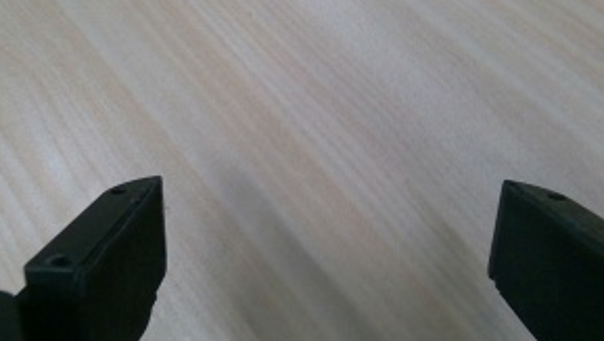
Q: is point <124, 329> further away than 9 cm from cam
A: no
Q: What's the depth of point <510, 147> in this frame? No need to be exact. Tell me briefly.
A: The depth of point <510, 147> is 13 cm.
Q: Estimate how far from the lens point <17, 281> is. No need to be exact. Tell me briefly.
A: The distance between the lens and point <17, 281> is 13 cm.
Q: What's the z-distance of point <425, 139> from the camera? No need to be exact. Tell me briefly.
A: Looking through the camera, point <425, 139> is about 13 cm away.
Q: Work out how far point <157, 122> is from point <347, 36>. No need to be exact. Tell me briefly.
A: The straight-line distance between point <157, 122> and point <347, 36> is 6 cm.
Q: camera to point <347, 36> distance pls
No need to be exact. Tell me briefly.
A: Point <347, 36> lies at roughly 14 cm from the camera.
Q: Would point <157, 122> be more than 7 cm from the camera in this shot?
A: yes
